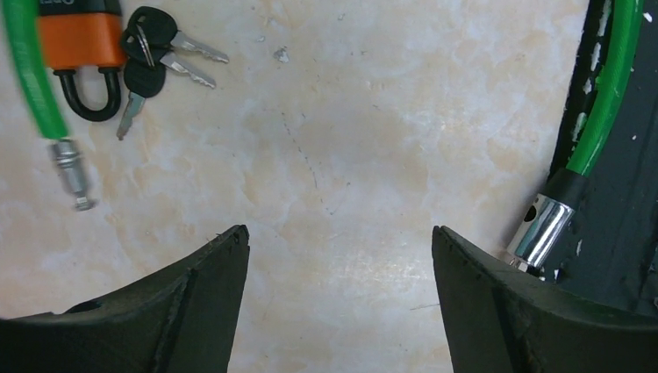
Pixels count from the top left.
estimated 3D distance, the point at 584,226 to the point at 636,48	104 millimeters
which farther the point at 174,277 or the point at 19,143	the point at 19,143
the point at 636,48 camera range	200 millimeters
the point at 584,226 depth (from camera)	224 millimeters
